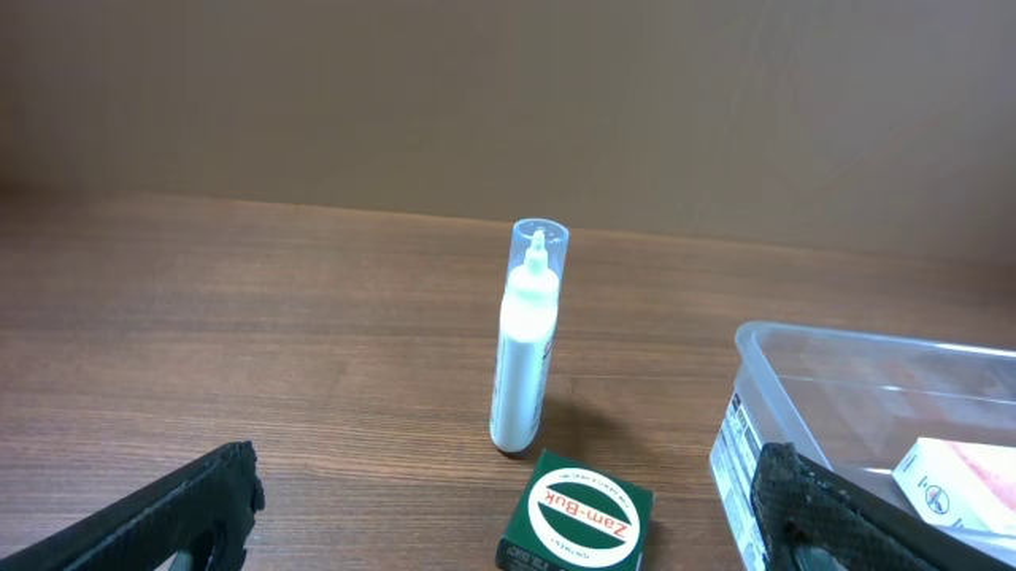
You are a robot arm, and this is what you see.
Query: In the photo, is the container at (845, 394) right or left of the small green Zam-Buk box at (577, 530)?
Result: right
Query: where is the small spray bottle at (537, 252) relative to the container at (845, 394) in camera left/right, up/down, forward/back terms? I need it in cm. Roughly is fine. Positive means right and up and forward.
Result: [-19, 8, -4]
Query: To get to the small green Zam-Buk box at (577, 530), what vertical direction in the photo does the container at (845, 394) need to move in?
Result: down
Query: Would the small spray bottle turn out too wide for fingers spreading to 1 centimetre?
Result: Yep
